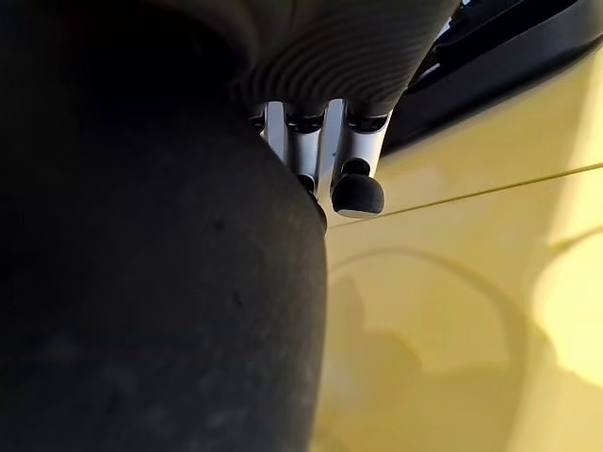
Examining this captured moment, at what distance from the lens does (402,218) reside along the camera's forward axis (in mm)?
291

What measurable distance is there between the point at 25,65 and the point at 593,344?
19.8cm

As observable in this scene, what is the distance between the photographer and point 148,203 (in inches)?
1.74

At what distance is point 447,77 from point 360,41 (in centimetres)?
32.5

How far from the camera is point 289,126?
0.124 m

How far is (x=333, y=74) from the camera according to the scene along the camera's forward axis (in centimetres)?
7.6

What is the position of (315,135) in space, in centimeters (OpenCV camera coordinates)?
(1.2, -4.5, 12.6)

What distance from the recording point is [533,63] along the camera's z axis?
0.270 meters

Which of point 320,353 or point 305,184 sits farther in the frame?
point 305,184

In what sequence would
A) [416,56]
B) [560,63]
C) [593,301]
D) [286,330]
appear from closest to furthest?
[286,330] < [416,56] < [593,301] < [560,63]

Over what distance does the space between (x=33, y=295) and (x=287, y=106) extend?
0.336 feet

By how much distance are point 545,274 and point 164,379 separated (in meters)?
0.193

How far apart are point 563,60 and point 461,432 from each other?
1.039 ft

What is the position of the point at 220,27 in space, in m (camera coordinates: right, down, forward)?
(-0.012, -0.037, 0.052)

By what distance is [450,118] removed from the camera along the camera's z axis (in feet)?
1.104

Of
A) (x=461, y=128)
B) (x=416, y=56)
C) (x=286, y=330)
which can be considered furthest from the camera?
(x=461, y=128)

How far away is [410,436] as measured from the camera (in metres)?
0.159

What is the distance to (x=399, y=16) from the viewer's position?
62 mm

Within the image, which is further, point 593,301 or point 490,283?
point 490,283

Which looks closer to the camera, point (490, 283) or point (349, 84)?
point (349, 84)

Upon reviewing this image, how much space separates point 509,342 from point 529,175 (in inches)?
5.15

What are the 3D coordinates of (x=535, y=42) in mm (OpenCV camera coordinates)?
(223, -177, 263)

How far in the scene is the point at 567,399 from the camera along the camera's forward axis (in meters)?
0.121
